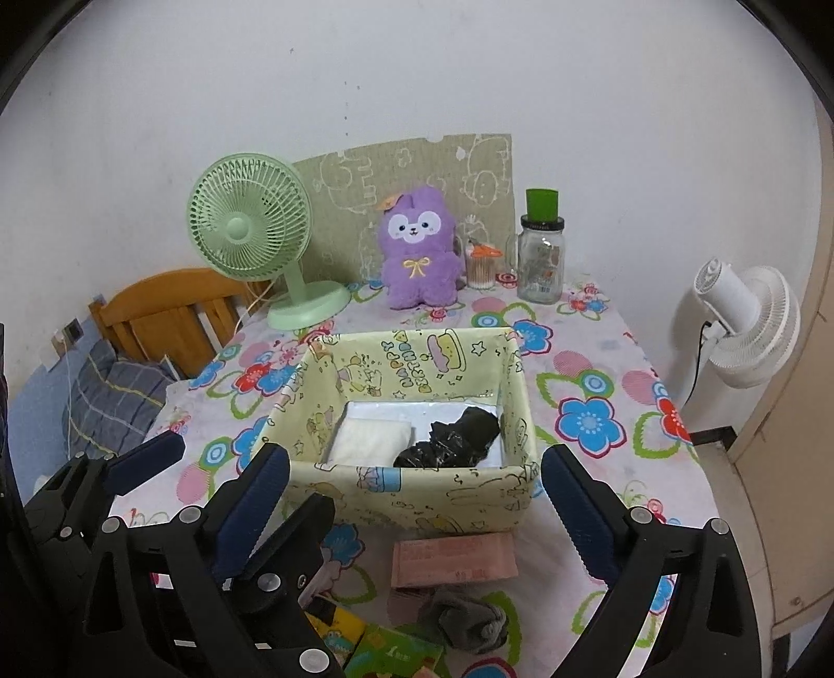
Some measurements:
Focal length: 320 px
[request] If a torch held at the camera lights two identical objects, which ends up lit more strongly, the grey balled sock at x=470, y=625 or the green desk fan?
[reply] the grey balled sock
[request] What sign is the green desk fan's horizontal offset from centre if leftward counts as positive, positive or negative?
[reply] positive
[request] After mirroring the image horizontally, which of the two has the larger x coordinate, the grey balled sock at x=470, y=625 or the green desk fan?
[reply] the green desk fan
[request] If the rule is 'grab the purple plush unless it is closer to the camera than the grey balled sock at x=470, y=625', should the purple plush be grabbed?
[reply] yes
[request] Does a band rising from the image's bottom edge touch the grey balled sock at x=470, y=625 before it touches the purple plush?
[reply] yes
